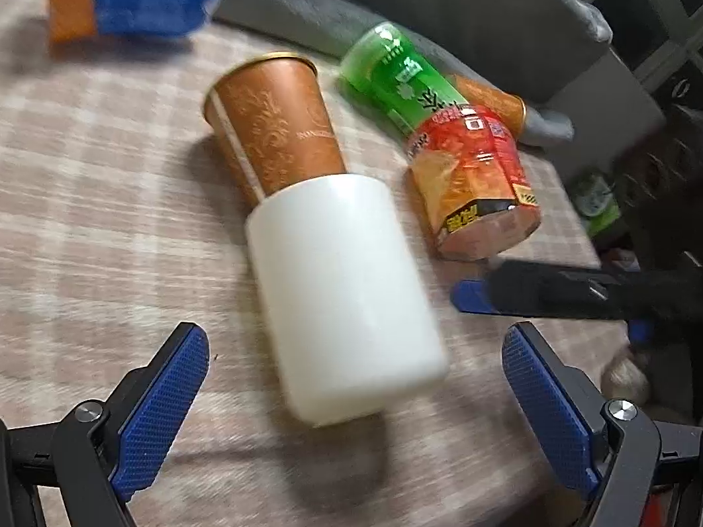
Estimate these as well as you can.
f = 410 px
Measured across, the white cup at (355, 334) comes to 7 centimeters.
